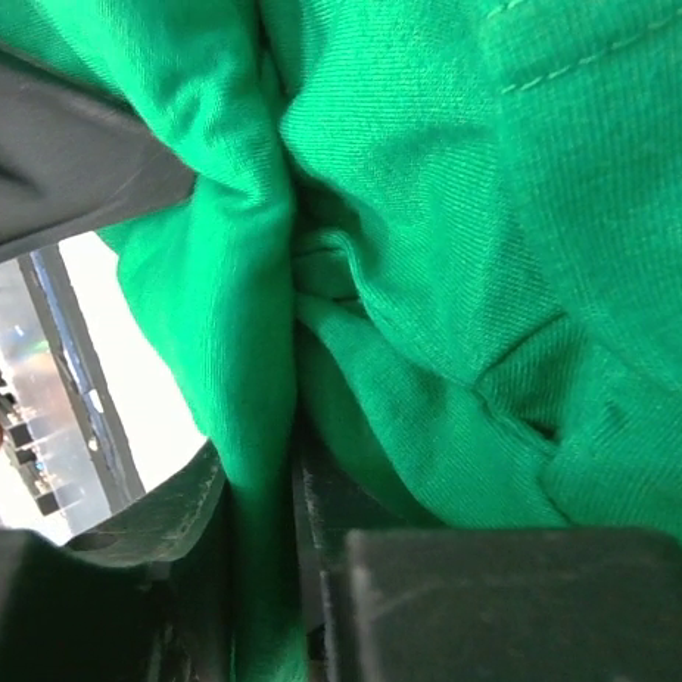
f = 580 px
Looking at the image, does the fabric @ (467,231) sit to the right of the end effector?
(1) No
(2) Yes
(2)

